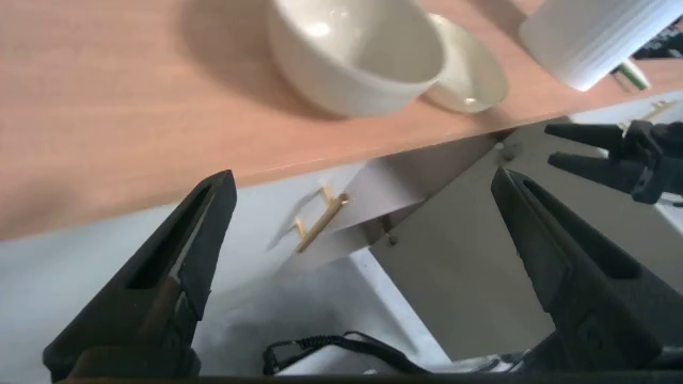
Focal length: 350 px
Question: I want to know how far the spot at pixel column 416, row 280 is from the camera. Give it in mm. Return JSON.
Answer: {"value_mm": 927}

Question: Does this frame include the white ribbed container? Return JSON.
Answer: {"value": true}

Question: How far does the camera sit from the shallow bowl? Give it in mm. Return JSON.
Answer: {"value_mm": 426}

